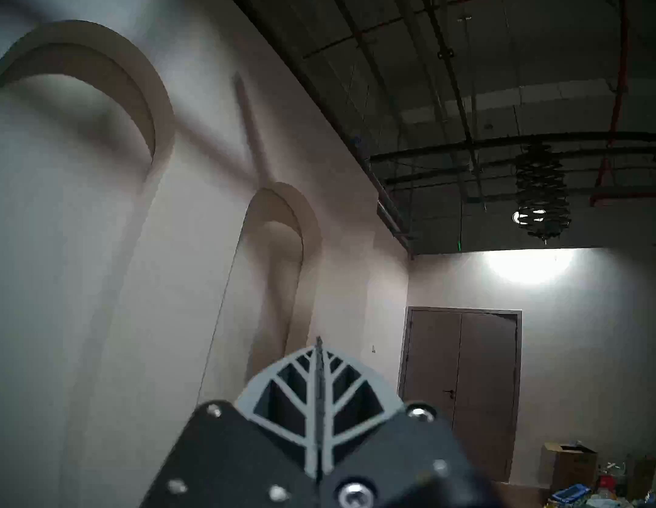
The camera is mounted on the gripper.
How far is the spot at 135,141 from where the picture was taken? 4.3 feet
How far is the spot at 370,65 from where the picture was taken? 11.9 feet
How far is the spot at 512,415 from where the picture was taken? 10.8 feet
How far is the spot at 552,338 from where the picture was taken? 11.2 feet
